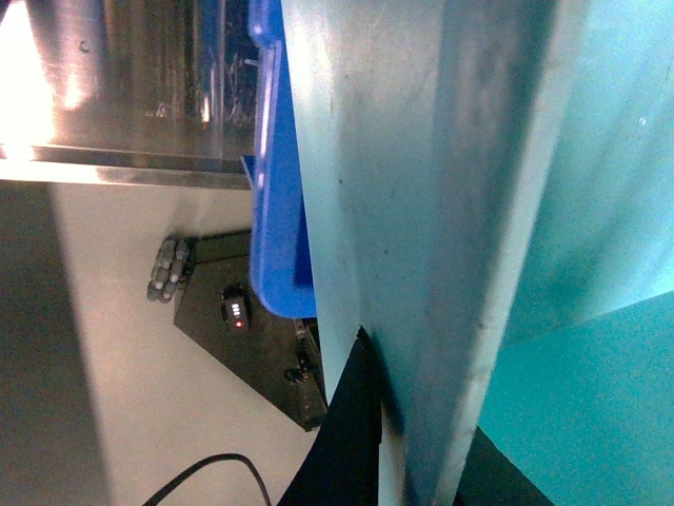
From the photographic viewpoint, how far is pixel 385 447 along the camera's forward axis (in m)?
0.083

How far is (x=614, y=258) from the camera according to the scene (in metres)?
0.208

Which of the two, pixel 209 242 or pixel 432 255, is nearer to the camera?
pixel 432 255

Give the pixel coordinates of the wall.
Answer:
[421, 211]

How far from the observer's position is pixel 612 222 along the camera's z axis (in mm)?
200

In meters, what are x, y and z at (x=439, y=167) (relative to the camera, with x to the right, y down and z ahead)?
(0.014, -0.015, 0.067)

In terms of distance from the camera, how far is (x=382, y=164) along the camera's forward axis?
0.081 meters

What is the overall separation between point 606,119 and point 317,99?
0.143 metres

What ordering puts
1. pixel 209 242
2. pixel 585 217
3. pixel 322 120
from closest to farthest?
pixel 322 120
pixel 585 217
pixel 209 242

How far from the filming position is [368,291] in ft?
0.303

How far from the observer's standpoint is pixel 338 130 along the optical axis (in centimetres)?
10.2

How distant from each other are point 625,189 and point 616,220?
15 millimetres

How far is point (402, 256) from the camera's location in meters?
0.075

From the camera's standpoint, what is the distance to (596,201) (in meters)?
0.194

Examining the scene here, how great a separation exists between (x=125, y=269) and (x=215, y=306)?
0.198m

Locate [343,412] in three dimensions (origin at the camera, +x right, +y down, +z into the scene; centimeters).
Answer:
(-0.1, 2.6, 7.4)

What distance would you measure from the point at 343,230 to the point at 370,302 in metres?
0.022

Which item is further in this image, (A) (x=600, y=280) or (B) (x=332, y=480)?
(A) (x=600, y=280)
